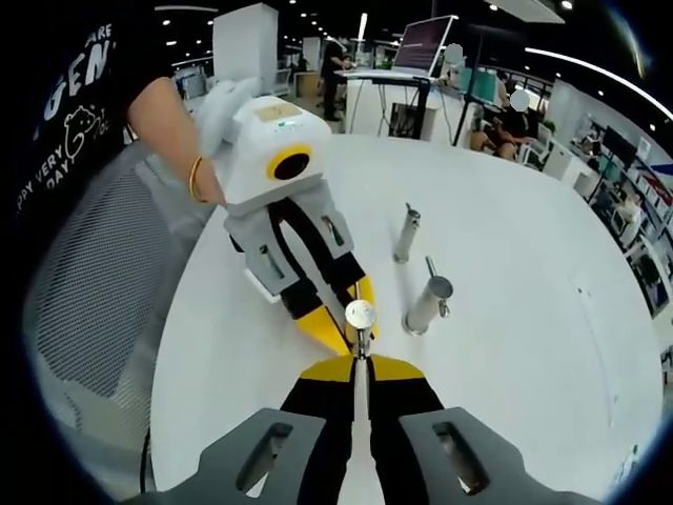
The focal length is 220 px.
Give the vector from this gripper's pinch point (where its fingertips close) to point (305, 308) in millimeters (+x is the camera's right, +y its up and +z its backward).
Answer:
(-33, 28, -14)

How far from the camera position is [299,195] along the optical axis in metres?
0.158

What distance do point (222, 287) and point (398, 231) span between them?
0.699ft

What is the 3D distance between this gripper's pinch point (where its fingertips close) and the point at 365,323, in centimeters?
2.3

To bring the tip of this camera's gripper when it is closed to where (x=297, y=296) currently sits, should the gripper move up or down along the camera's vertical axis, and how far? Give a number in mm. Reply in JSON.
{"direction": "up", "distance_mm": 36}

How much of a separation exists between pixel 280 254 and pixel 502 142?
2332mm

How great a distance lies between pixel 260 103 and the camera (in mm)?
96

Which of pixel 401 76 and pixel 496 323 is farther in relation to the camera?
pixel 401 76

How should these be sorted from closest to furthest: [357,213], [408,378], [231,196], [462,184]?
[408,378] < [231,196] < [357,213] < [462,184]

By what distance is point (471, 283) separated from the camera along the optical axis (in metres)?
0.225

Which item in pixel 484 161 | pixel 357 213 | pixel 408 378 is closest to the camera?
pixel 408 378

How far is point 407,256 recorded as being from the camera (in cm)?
23.4

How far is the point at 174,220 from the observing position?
0.240 meters

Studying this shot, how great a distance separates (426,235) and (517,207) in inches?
10.30

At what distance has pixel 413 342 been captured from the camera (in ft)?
0.594

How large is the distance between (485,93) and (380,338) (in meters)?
1.842

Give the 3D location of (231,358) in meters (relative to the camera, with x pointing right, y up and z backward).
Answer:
(-0.103, -0.088, -0.159)

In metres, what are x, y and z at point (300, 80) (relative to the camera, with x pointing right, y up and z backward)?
(-1.019, 3.582, -3.401)

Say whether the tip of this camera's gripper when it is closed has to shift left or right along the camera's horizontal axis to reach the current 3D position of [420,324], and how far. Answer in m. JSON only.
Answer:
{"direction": "right", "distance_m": 0.053}

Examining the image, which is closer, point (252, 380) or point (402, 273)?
point (252, 380)

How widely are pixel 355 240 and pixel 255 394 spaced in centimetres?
19.2

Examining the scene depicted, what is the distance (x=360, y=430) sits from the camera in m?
0.131

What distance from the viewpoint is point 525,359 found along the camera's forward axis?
0.162m

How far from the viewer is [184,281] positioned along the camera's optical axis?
0.203 meters

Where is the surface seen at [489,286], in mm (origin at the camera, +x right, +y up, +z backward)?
(162, -35, -223)

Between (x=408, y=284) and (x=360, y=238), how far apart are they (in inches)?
3.12

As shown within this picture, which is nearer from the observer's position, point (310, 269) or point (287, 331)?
point (287, 331)
